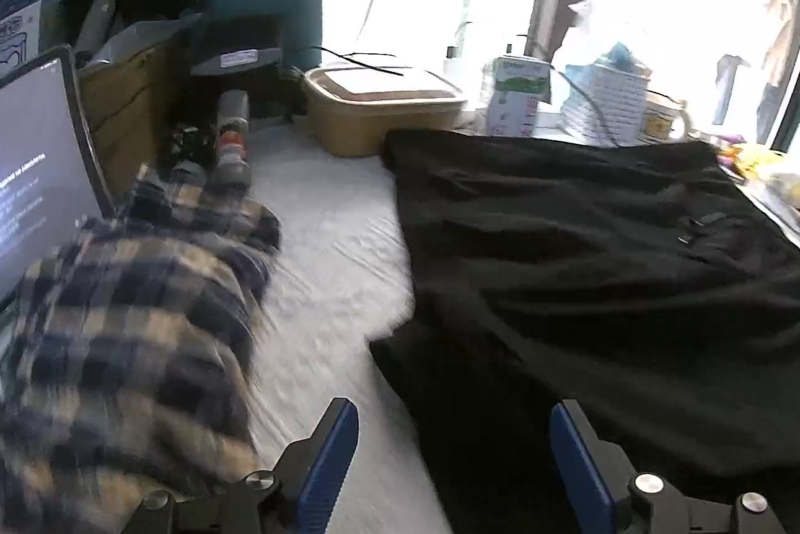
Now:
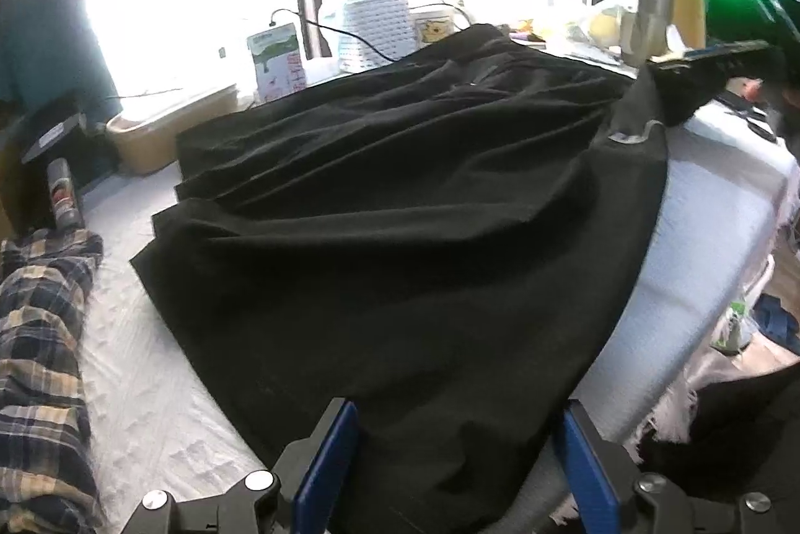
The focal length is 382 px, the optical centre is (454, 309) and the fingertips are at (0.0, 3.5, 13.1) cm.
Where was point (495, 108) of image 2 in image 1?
[744, 298]
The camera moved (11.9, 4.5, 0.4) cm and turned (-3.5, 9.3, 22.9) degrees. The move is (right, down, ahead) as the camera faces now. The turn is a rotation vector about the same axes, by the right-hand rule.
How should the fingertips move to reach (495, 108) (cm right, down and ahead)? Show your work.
Match in image 1: (744, 298)
Lens distortion: too large to triangulate
Depth ≈ 23.7 cm
Right of the camera ≈ 2.8 cm
Down from the camera ≈ -13.9 cm
From the fingertips = (right, down, depth) - fingertips = (2.8, -13.9, 23.7) - (0.0, 3.5, 13.1) = (2.8, -17.4, 10.6) cm
Between the fingers? no
